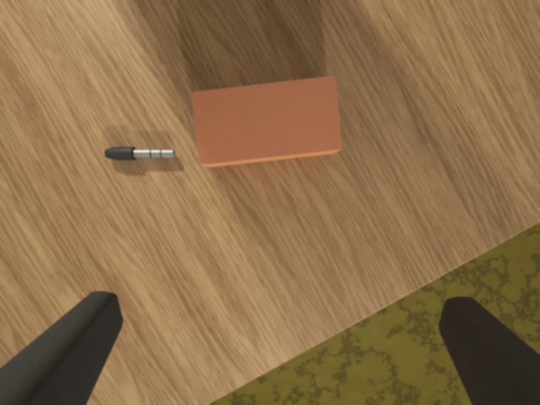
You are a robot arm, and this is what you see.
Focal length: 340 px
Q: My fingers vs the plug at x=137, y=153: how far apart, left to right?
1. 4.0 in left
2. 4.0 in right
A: 1.
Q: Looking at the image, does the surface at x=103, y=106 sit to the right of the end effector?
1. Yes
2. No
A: 2.
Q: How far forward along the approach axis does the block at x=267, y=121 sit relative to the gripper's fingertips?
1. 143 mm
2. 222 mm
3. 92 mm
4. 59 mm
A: 1.
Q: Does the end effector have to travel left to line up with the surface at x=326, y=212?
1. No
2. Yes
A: 1.
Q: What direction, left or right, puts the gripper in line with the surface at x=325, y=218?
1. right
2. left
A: 1.
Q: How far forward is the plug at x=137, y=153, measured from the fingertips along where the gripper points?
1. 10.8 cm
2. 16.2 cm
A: 2.
